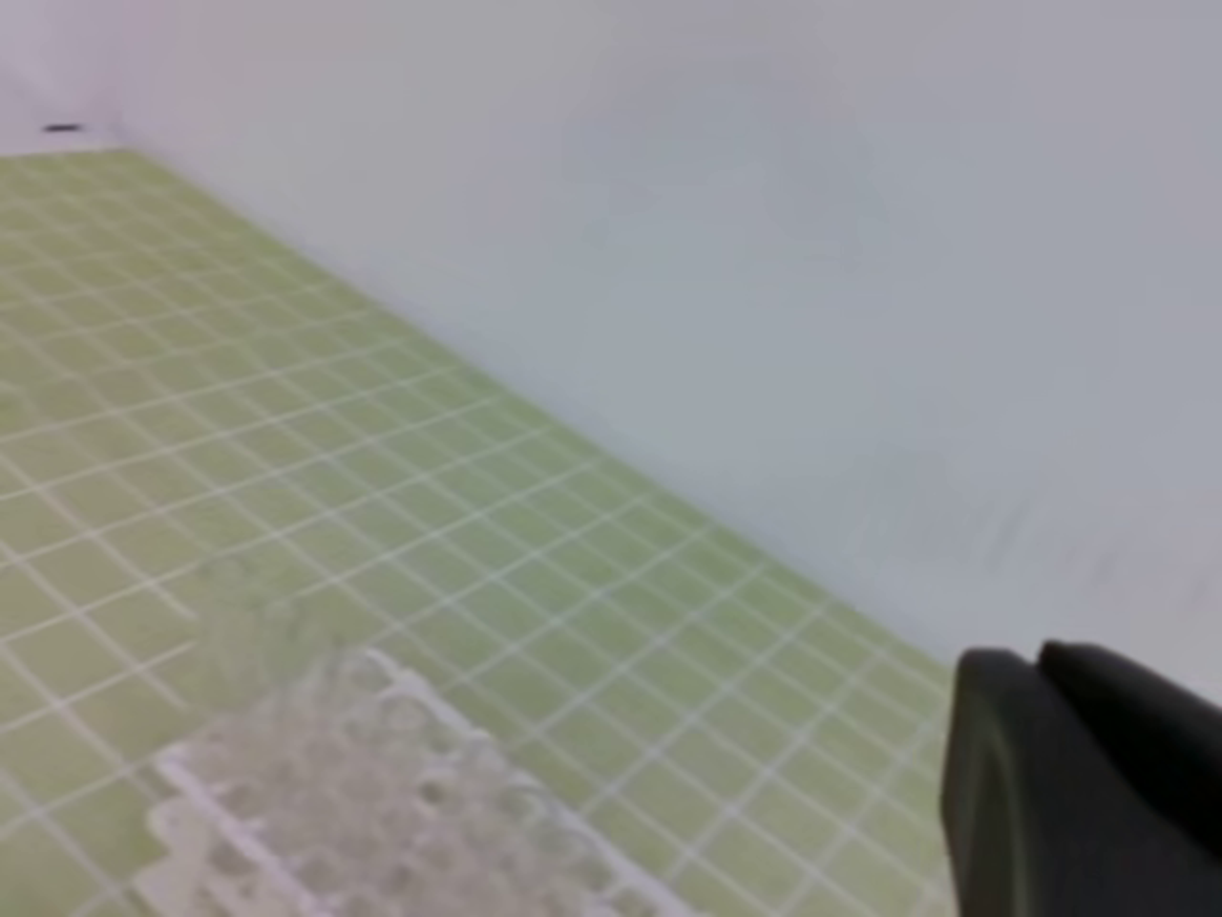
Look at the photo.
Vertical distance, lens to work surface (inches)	14.8
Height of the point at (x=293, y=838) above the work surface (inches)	2.7
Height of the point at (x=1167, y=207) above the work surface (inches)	11.6
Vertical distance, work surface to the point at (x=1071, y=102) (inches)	12.7
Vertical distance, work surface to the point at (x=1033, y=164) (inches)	11.3
